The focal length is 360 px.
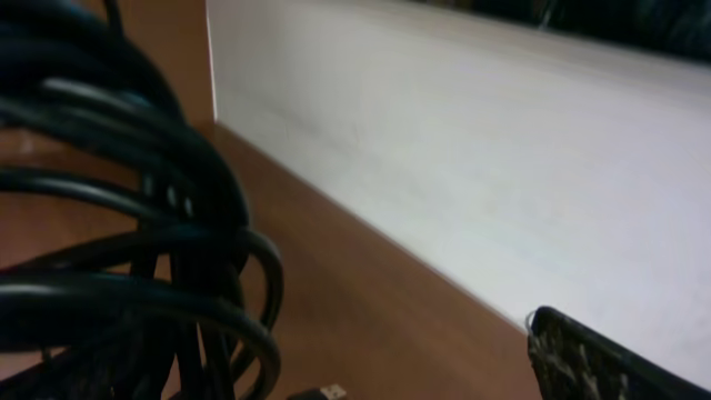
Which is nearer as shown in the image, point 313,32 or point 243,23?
point 313,32

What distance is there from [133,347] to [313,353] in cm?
42.9

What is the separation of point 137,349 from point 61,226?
67.1 cm

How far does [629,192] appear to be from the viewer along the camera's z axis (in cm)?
40.6

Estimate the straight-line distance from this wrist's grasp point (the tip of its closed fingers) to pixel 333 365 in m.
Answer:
0.408

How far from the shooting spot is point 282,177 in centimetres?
82.6

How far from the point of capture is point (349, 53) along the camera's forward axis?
627mm

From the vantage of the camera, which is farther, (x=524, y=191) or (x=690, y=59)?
(x=524, y=191)

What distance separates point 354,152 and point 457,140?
0.216m

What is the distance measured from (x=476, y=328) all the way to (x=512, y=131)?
0.294m

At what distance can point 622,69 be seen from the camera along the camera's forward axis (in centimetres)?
38.3

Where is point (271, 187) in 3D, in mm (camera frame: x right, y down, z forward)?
(-176, -24, 784)

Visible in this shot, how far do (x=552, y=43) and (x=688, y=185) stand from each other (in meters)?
0.208

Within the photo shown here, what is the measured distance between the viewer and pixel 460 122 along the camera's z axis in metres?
0.523

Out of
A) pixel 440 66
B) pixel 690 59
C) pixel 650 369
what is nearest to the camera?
pixel 650 369

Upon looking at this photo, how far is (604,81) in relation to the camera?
392 mm

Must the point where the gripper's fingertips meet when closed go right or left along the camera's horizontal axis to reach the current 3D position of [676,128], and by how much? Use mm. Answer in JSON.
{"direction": "right", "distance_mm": 329}

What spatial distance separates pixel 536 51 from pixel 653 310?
13.33 inches

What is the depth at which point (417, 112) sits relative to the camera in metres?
0.569

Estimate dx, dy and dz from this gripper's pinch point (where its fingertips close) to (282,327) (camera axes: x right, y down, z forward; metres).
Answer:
(-0.096, 0.142, 0.400)

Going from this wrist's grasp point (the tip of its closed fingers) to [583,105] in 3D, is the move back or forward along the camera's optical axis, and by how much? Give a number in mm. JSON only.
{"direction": "forward", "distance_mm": 317}

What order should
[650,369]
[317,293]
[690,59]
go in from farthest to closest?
[317,293], [690,59], [650,369]

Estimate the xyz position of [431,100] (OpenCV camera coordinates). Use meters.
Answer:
(0.119, -0.148, 0.544)

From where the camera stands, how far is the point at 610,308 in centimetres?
45.6

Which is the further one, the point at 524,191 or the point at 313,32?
the point at 313,32

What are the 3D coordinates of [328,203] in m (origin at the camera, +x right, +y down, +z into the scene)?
(-0.051, 0.012, 0.762)

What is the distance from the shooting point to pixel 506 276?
0.544 meters
